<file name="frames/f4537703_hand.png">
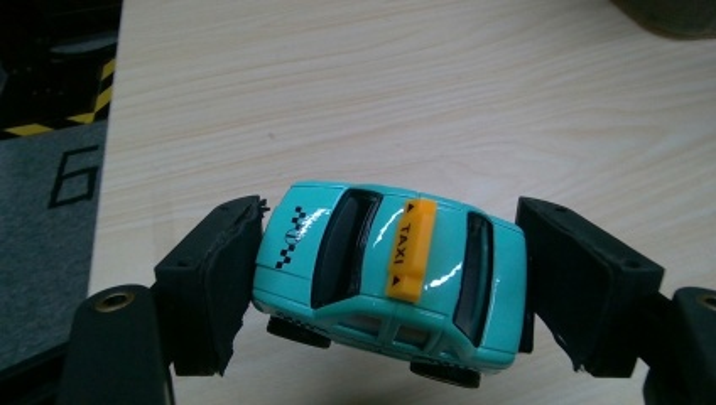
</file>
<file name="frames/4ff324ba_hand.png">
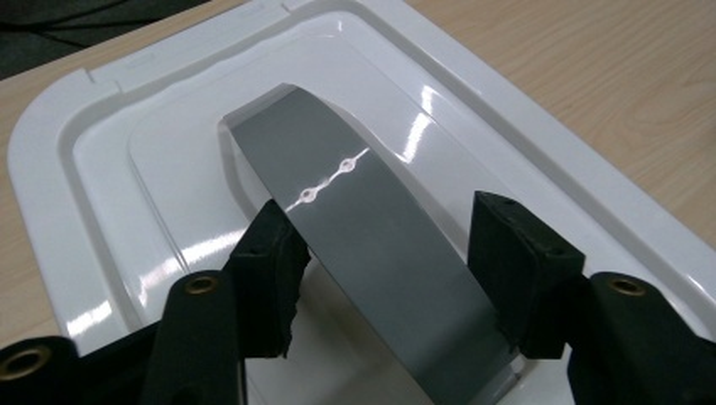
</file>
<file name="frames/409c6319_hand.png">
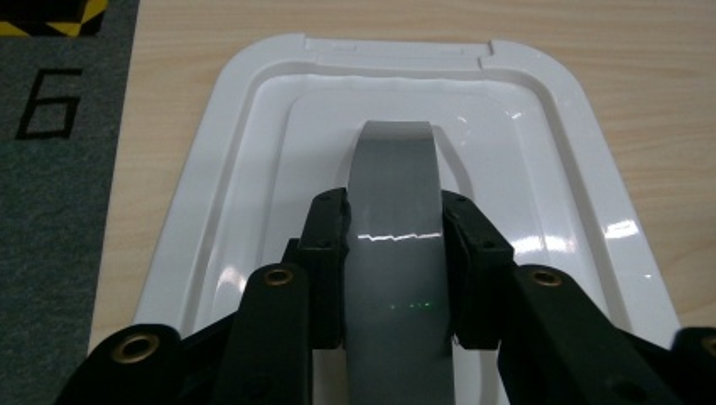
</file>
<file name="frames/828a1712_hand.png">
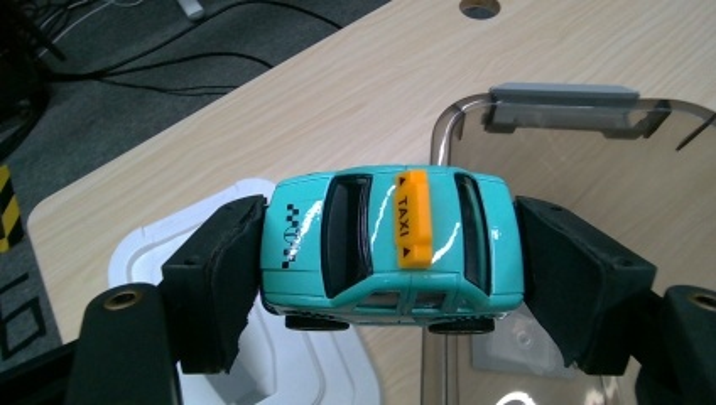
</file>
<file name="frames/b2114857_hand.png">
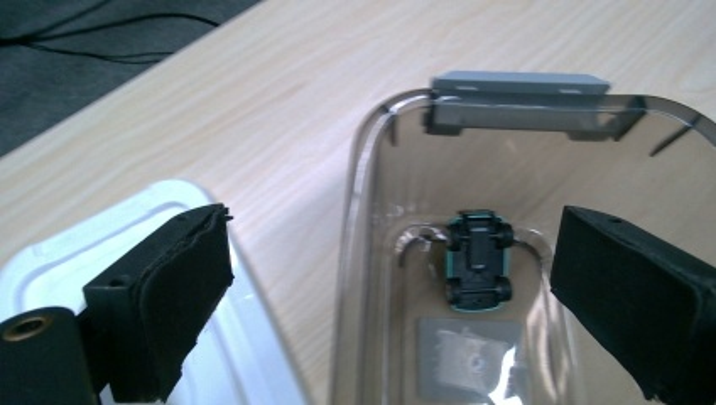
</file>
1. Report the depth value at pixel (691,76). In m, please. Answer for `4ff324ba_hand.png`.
0.331 m
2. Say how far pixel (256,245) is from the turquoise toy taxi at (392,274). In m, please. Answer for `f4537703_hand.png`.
0.034 m
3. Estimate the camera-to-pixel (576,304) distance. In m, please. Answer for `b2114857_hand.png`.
0.086 m
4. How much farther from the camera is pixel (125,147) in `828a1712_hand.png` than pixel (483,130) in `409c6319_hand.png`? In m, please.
1.036 m
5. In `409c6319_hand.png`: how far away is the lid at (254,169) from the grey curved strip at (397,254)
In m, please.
0.104 m
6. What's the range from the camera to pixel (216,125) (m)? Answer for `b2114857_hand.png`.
0.324 m
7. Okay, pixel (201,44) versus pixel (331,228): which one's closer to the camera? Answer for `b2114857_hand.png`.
pixel (331,228)
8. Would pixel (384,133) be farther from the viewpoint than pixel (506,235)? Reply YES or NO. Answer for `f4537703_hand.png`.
YES
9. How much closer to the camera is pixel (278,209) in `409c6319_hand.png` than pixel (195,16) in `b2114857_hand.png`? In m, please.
1.107 m
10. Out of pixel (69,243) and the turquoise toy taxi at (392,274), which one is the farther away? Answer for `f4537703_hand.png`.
pixel (69,243)
